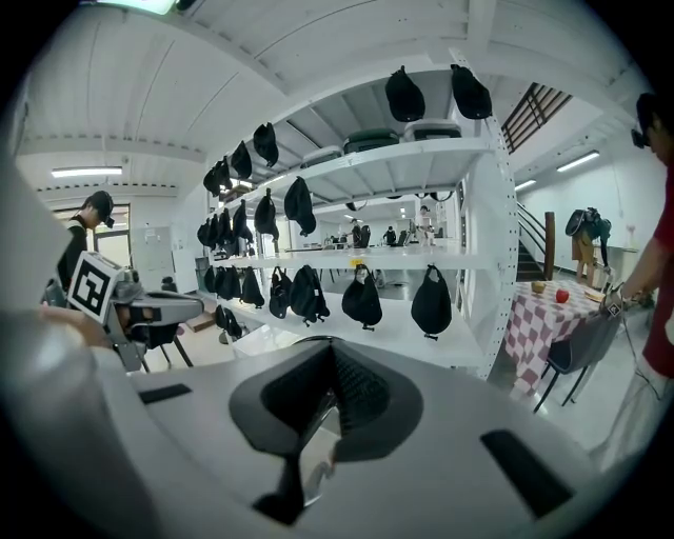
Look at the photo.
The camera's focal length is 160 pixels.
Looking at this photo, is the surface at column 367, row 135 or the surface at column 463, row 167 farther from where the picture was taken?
The surface at column 367, row 135 sits farther back.
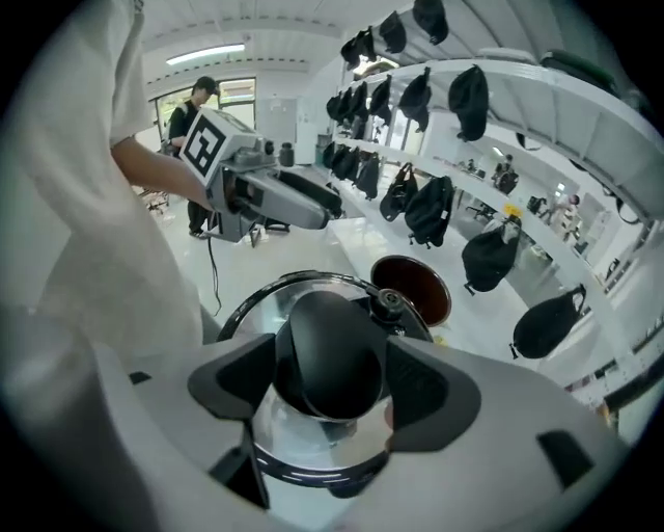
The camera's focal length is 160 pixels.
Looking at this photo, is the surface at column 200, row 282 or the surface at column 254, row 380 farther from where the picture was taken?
The surface at column 200, row 282 sits farther back.
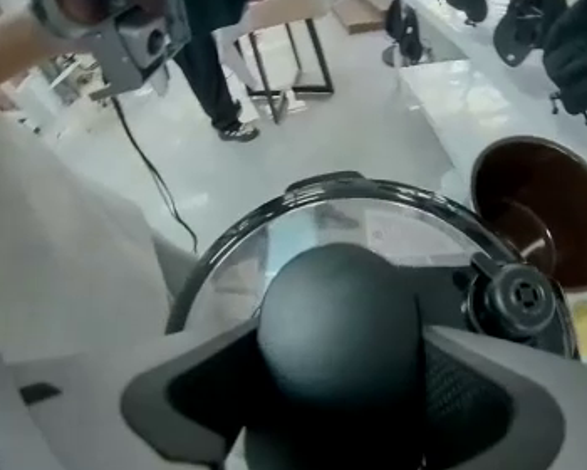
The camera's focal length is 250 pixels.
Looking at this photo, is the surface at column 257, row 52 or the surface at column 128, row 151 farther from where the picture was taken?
The surface at column 128, row 151 sits farther back.
